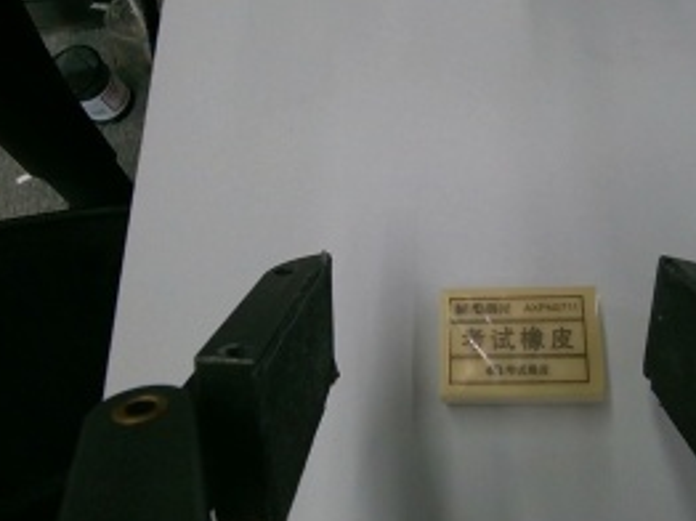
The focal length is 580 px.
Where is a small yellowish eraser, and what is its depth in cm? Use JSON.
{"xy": [524, 346], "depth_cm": 11.6}
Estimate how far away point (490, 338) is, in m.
0.12
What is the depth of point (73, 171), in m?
0.40
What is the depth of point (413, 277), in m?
0.14
